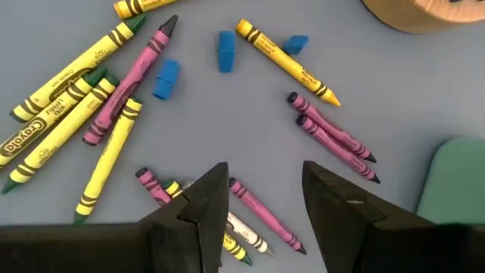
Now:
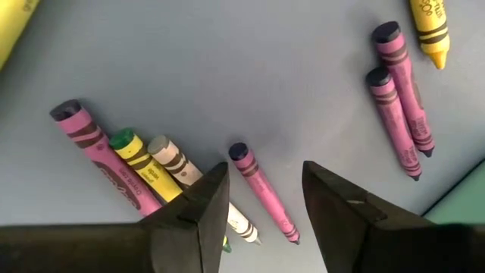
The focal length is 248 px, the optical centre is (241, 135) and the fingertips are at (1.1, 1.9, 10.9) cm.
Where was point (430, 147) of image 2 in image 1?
[367, 154]
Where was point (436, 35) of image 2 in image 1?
[321, 90]
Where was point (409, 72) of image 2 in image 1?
[316, 113]
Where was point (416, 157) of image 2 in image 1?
[361, 164]
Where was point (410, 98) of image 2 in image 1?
[328, 126]
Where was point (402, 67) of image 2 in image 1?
[310, 111]
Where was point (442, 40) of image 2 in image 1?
[326, 92]
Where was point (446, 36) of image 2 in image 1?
[327, 89]
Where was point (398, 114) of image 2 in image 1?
[326, 137]
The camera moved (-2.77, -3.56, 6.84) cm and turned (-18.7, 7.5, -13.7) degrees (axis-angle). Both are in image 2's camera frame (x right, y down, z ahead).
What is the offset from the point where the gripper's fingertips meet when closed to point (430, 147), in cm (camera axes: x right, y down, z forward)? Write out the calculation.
In image 1: (367, 154)
Lens distortion: small
With the camera's turn undone = (367, 154) rotated by (18.7, -7.5, 13.7) degrees = (331, 98)
Parallax in x = 331 - 430 = -99 px
Pixels from centre = 331 - 241 = 90 px
Depth = (focal length · move right - pixels from centre · move ahead) / parallax = (248 · (-2.77) - 90 · 6.84) / (-99) = (-686.96 - 615.6) / (-99) = -1302.56 / (-99) = 13.2 cm
Right of the camera = (x - centre x) · depth / focal length = (430 - 241) · 13.2 / 248 = 10.1 cm
Down from the camera = (y - centre y) · depth / focal length = (147 - 135) · 13.2 / 248 = 0.6 cm
From the fingertips = (right, down, depth) - fingertips = (10.1, 0.6, 13.2) - (1.1, 1.9, 10.9) = (9.0, -1.3, 2.3) cm
Between the fingers? no
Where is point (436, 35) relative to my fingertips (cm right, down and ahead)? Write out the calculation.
In image 1: (321, 90)
Lens distortion: small
With the camera's turn undone = (321, 90) rotated by (18.7, -7.5, 13.7) degrees = (312, 21)
Parallax in x = 312 - 436 = -124 px
Pixels from centre = 312 - 241 = 71 px
Depth = (focal length · move right - pixels from centre · move ahead) / parallax = (248 · (-2.77) - 71 · 6.84) / (-124) = (-686.96 - 485.64) / (-124) = -1172.6 / (-124) = 9.5 cm
Right of the camera = (x - centre x) · depth / focal length = (436 - 241) · 9.5 / 248 = 7.5 cm
Down from the camera = (y - centre y) · depth / focal length = (35 - 135) · 9.5 / 248 = -3.8 cm
From the fingertips = (right, down, depth) - fingertips = (7.5, -3.8, 9.5) - (1.1, 1.9, 10.9) = (6.4, -5.7, -1.4) cm
Between the fingers? no
